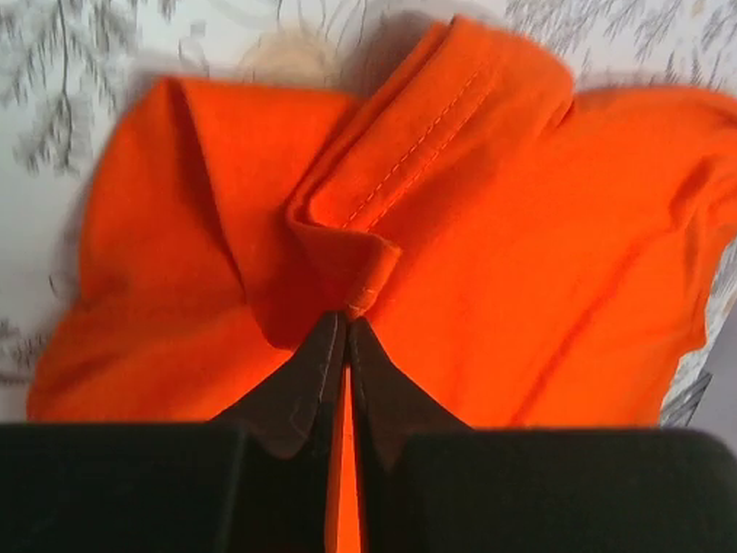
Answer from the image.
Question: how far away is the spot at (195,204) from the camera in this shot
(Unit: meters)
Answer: About 0.145m.

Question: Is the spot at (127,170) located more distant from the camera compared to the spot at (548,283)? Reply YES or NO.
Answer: NO.

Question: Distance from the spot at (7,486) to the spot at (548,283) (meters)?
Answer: About 0.304m.

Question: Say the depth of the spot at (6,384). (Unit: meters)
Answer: About 0.134m.

